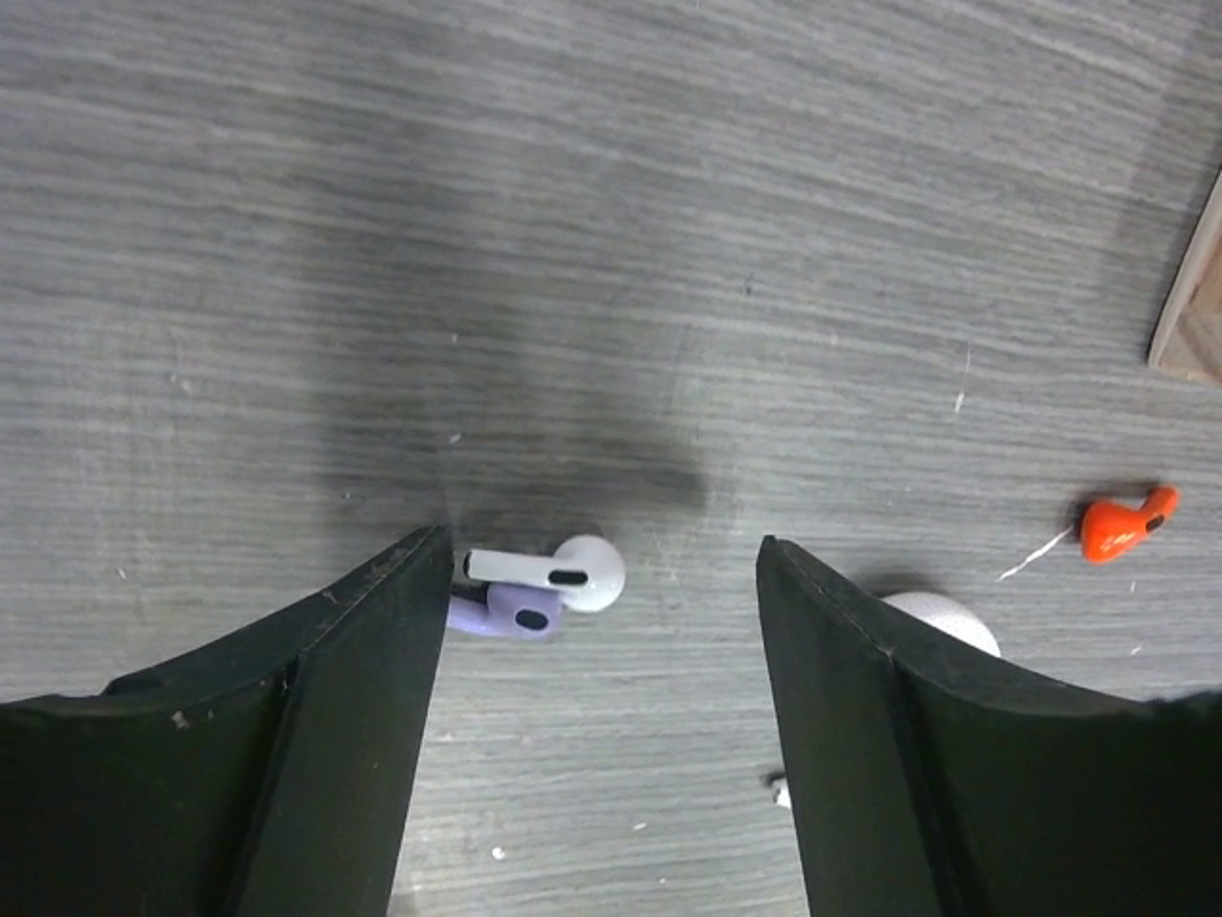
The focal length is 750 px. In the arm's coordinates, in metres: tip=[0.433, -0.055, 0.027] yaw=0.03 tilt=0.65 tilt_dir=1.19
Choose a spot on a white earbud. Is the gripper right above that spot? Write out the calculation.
White earbud: at (587, 572)
Going straight down, the gripper lands at: (595, 540)
Offset right in the image ≈ -0.003 m
Offset up in the image ≈ -0.005 m
Image right, in the arm's axes = (cos(yaw), sin(yaw)) = (cos(0.03), sin(0.03)) = (1.000, 0.030)
Image up, in the arm's axes = (-sin(yaw), cos(yaw)) = (-0.030, 1.000)
Move = offset right × image right + offset up × image up = -0.003 × (1.000, 0.030) + (-0.005) × (-0.030, 1.000) = (-0.003, -0.005) m
Target = tip + move = (0.433, -0.055) + (-0.003, -0.005) = (0.430, -0.060) m
Distance to move = √((-0.003)² + (-0.005)²) = 0.006 m
Lined up (within 0.02 m)? 0.006 < 0.02, so yes
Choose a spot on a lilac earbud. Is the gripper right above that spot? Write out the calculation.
Lilac earbud: at (524, 612)
Going straight down, the gripper lands at: (595, 540)
Offset right in the image ≈ -0.016 m
Offset up in the image ≈ -0.011 m
Image right, in the arm's axes = (cos(yaw), sin(yaw)) = (cos(0.03), sin(0.03)) = (1.000, 0.030)
Image up, in the arm's axes = (-sin(yaw), cos(yaw)) = (-0.030, 1.000)
Move = offset right × image right + offset up × image up = -0.016 × (1.000, 0.030) + (-0.011) × (-0.030, 1.000) = (-0.016, -0.011) m
Target = tip + move = (0.433, -0.055) + (-0.016, -0.011) = (0.417, -0.066) m
Distance to move = √((-0.016)² + (-0.011)²) = 0.019 m
Lined up (within 0.02 m)? 0.019 < 0.02, so yes
